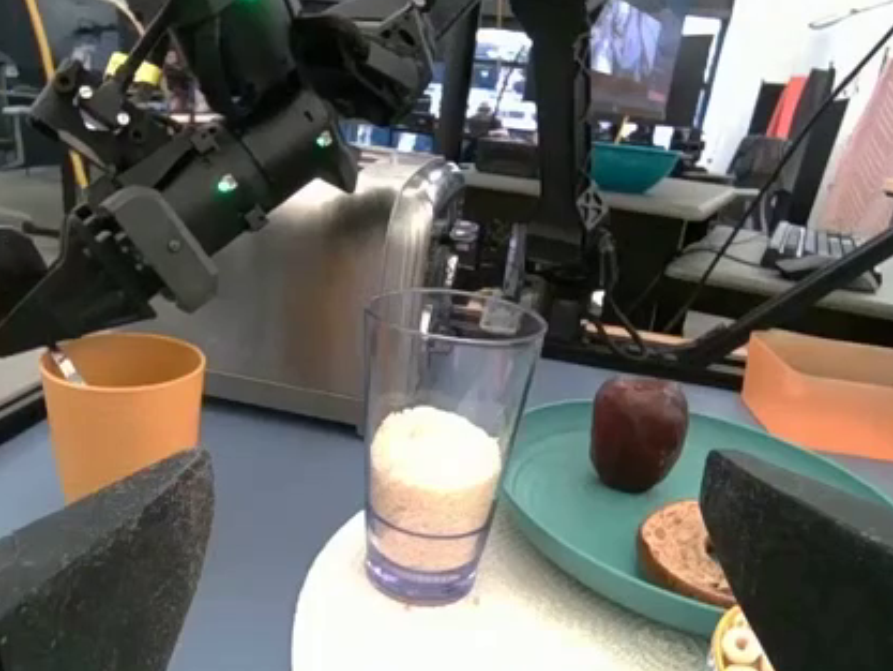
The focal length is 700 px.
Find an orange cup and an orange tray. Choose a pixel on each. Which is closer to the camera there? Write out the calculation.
Orange cup: at (120, 419), depth: about 34.0 cm
Orange tray: at (844, 397), depth: about 59.7 cm
Comparison: 34.0 < 59.7
Closer: orange cup
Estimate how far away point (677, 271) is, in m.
1.004
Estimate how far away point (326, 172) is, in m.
0.388
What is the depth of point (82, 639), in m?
0.071
